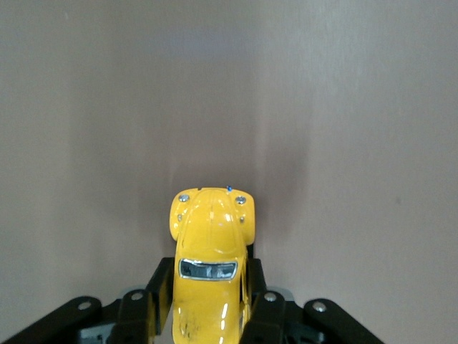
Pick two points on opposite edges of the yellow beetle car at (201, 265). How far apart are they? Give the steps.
Physical span ≈ 3.5 cm
Edges: (174, 265), (245, 265)
Apparent span = 245 - 174 = 71 px
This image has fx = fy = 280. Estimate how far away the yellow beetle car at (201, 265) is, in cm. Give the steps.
Distance from the camera = focal length * physical span / apparent span = 280 * 3.5 / 71 = 13.8 cm
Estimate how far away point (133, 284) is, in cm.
17.3
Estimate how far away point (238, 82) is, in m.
0.155
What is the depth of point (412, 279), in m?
0.159
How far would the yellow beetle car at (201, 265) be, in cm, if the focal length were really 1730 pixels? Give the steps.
Distance from the camera = focal length * physical span / apparent span = 1730 * 3.5 / 71 = 85.3 cm
